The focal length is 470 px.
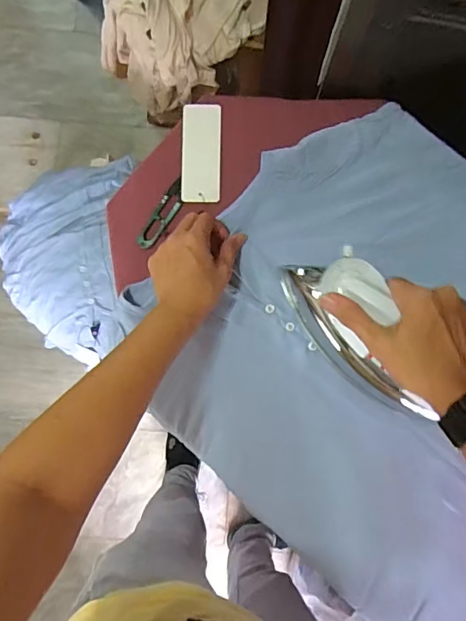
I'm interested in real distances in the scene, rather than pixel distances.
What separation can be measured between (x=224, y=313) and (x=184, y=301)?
0.272 ft

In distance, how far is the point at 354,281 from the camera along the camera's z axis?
0.404m

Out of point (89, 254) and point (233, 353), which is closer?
point (233, 353)

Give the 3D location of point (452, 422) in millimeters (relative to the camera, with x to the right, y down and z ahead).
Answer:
(157, 80, 334)

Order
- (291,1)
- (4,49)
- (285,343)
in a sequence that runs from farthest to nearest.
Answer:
(4,49) > (291,1) > (285,343)

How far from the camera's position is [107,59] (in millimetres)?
1017

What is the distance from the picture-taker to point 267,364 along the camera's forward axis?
0.536m

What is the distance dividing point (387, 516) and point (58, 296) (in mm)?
630

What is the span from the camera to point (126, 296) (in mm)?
547

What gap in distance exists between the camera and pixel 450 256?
0.534 metres

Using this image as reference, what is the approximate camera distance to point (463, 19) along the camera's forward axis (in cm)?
43.1

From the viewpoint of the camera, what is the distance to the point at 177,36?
87.8 cm

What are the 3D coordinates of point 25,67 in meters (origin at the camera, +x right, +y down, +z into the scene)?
(-0.651, -0.762, 1.463)

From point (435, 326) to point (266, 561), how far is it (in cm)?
92.6

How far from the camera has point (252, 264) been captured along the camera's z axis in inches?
21.49

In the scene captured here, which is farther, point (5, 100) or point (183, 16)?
point (5, 100)

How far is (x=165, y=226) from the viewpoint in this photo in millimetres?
558

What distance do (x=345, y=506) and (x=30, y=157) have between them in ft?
4.374

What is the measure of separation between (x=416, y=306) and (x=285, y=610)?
1.838ft

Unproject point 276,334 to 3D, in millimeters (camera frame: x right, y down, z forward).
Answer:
(50, 28, 537)

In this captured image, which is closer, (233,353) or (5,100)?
(233,353)

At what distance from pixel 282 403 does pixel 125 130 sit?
120.6 centimetres

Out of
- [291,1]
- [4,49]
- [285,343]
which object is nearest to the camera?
[285,343]
